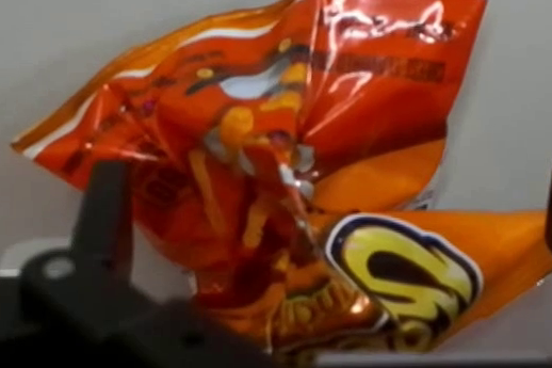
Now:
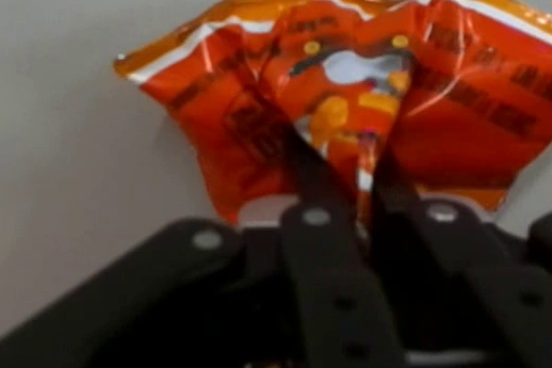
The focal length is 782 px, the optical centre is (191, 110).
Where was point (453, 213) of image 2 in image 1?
on the gripper
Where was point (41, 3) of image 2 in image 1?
out of view
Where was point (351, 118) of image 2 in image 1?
moved
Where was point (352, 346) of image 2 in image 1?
on the gripper
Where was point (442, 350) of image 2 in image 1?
on the gripper
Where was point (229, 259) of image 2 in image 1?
on the gripper
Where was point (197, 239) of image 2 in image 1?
on the gripper
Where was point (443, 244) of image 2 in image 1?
on the gripper
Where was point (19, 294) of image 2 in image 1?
out of view
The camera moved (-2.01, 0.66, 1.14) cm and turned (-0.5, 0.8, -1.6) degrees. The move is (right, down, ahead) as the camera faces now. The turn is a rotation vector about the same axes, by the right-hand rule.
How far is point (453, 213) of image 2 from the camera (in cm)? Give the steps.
Match in image 1: it moves with the camera, so can't triangulate
Estimated depth ≈ 12.8 cm
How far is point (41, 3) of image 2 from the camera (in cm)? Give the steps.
Match in image 1: out of view, so can't triangulate
Estimated depth ≈ 19.4 cm
